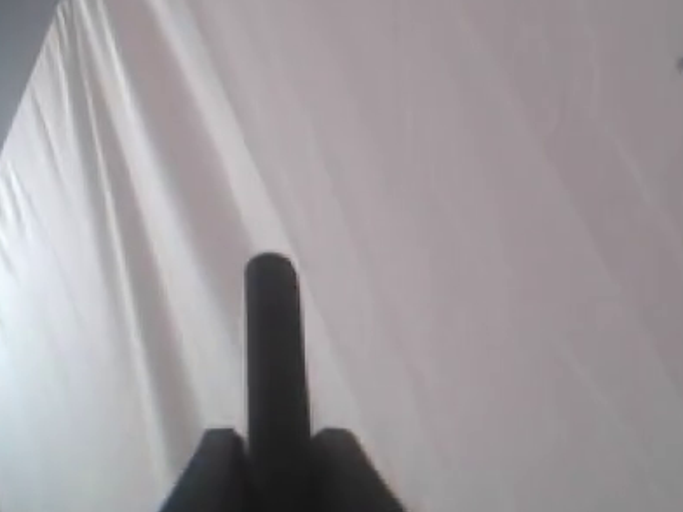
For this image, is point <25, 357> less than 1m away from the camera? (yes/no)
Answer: No
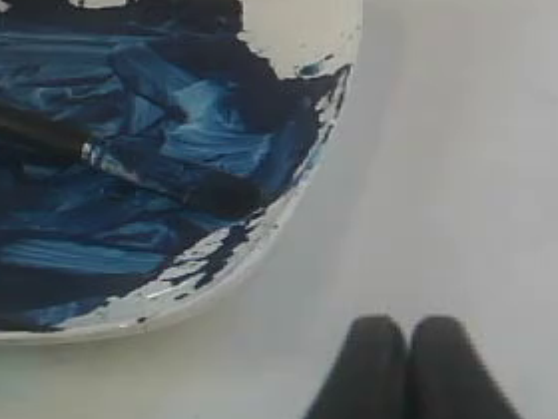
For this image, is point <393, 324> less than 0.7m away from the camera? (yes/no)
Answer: Yes
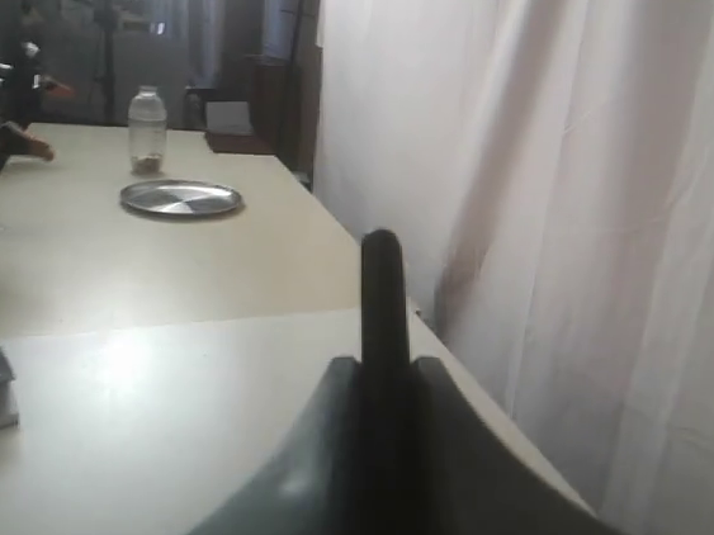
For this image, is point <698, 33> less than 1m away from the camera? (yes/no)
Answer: Yes
